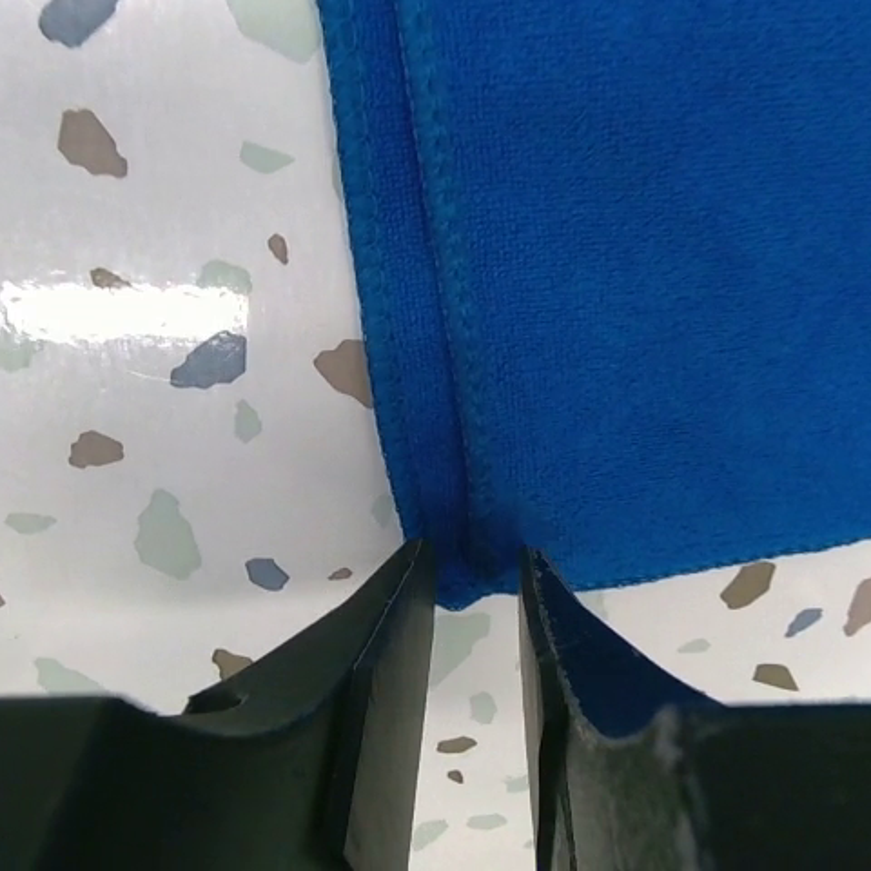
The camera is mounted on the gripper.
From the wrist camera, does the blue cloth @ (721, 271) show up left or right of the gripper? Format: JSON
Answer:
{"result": "right"}
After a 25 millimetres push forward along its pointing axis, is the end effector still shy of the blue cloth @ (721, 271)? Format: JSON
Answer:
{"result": true}
